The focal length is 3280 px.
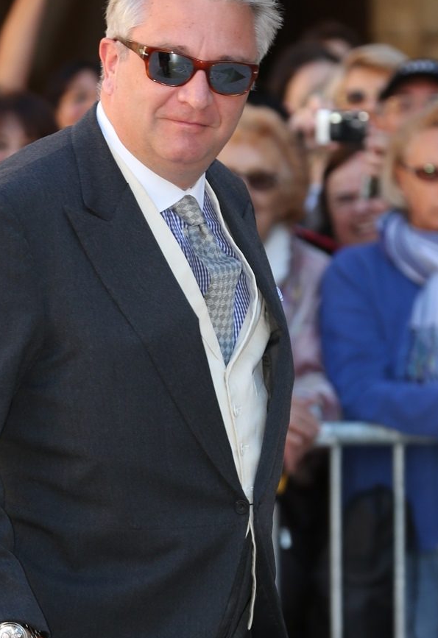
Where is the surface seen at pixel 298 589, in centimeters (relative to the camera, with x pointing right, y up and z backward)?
(20, -69, -833)

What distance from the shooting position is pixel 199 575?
5.20 metres

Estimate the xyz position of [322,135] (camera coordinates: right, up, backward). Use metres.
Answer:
(0.35, 0.62, -11.00)

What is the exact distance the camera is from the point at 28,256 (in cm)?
488

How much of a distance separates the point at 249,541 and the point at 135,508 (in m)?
0.34

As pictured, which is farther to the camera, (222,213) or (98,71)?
(98,71)

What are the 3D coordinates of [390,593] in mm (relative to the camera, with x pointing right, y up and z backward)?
(436, -697, -8325)

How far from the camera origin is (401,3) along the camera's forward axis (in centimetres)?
1988

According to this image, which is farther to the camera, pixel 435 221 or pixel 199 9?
pixel 435 221

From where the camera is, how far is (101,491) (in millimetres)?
4992

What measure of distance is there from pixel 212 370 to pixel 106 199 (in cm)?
32

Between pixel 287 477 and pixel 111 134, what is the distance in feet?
10.1

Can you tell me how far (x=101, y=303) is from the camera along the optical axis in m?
4.98

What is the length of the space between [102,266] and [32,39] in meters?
8.43

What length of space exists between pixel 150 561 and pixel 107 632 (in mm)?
130

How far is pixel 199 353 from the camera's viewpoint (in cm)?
511

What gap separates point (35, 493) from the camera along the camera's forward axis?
5.01 metres

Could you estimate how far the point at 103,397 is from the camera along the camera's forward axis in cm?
494

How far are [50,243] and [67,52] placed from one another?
15.4 m

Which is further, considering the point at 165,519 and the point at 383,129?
the point at 383,129

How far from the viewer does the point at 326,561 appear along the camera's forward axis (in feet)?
27.3

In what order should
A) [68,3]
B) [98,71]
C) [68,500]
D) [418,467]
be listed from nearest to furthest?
[68,500] < [418,467] < [98,71] < [68,3]

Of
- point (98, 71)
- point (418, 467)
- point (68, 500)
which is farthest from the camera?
point (98, 71)
